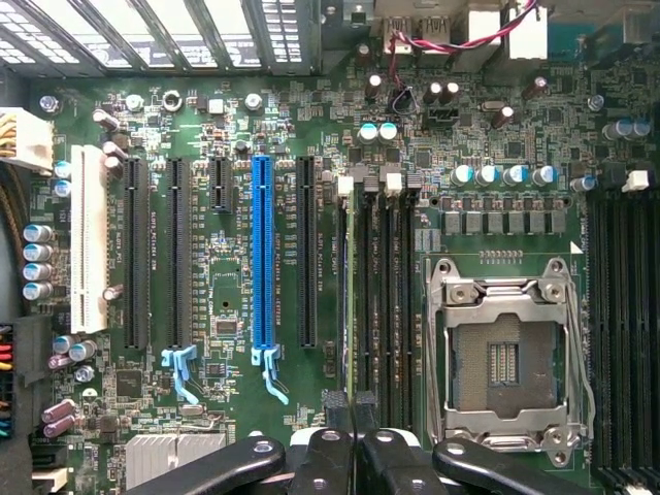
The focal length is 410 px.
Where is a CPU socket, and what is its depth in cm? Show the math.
Location: (505, 355)
Endpoints: (425, 362), (583, 362)
Span in pixels = 583 - 425 = 158 px
Physical span: about 7.9 cm
Distance from the camera = focal length * physical span / span in pixels = 410 * 7.9 / 158 = 20.5 cm
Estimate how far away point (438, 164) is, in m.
0.202
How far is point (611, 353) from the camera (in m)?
0.200
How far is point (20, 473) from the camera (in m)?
0.167
